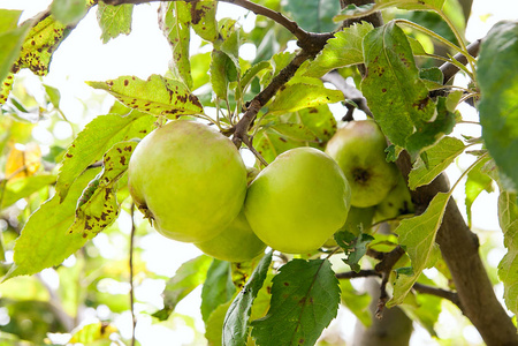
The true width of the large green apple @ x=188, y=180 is 7.6 cm.
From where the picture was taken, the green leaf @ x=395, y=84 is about 51.0 cm away.
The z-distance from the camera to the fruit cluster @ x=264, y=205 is 54.3 cm.
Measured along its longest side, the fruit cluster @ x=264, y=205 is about 18.0 cm.
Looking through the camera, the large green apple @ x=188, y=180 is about 51.8 cm away.
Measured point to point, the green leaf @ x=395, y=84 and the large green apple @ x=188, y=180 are 14.2 cm apart.
